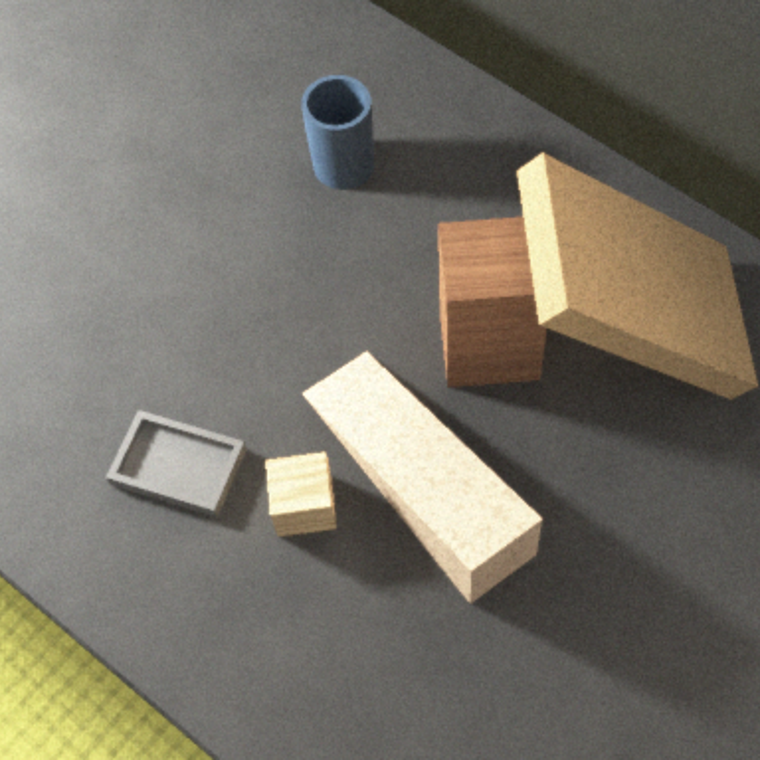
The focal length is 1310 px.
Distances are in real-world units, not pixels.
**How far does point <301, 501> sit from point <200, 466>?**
~95 mm

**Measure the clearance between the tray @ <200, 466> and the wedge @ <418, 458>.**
~57 mm

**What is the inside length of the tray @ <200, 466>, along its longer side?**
~71 mm

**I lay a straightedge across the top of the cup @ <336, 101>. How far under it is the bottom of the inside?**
~75 mm

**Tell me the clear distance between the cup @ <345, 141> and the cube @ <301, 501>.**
~245 mm

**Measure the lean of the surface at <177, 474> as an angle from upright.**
~90 degrees

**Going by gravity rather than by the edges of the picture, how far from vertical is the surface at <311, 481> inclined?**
~90 degrees

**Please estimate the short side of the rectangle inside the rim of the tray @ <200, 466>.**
~44 mm

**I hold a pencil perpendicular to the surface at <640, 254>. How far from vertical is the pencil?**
~42 degrees

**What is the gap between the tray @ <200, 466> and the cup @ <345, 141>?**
~232 mm

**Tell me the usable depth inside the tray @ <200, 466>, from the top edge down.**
~8 mm

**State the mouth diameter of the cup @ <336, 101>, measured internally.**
~44 mm

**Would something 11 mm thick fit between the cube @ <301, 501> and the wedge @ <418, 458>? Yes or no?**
yes

